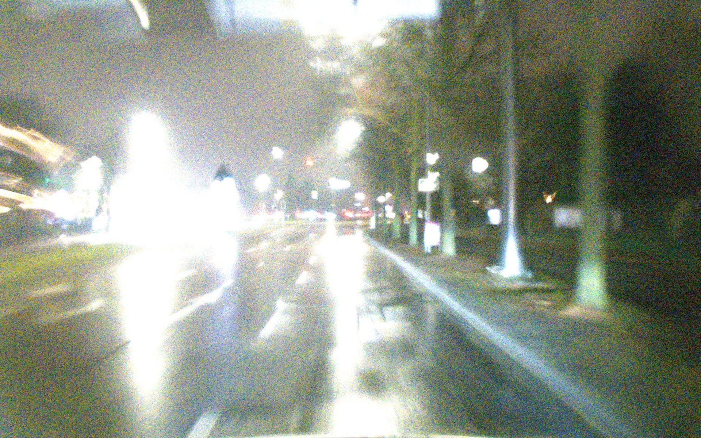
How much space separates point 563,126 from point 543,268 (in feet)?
42.8

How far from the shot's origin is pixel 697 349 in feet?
20.9

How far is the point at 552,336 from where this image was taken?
687cm

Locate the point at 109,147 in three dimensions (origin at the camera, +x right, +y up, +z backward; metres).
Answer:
(-23.95, 6.31, -57.24)

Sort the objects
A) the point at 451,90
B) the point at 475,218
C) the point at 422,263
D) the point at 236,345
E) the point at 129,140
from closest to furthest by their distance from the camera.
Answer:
the point at 236,345 → the point at 422,263 → the point at 451,90 → the point at 475,218 → the point at 129,140

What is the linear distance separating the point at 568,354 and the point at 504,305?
127 inches

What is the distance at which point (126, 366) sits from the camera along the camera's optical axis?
20.6 feet

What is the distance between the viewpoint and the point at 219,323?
867 cm

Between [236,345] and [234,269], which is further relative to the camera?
[234,269]

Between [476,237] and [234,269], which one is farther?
[476,237]

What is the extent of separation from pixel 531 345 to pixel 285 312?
4388 mm

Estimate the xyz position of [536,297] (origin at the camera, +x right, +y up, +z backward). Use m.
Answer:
(3.19, -1.38, -10.40)

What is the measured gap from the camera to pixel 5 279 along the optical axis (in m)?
12.7

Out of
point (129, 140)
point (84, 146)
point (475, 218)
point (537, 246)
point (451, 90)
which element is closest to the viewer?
point (451, 90)

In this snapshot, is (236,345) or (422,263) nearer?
(236,345)

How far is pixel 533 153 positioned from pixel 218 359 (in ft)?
81.1

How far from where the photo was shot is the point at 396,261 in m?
20.9

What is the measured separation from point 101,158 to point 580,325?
184 feet

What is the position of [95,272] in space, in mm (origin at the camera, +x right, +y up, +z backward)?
(-7254, -1522, -16402)

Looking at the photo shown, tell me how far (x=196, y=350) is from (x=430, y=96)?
45.1 feet

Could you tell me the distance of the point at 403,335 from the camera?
7806 mm

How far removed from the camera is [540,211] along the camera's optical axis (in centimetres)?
3028

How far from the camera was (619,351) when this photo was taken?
619cm
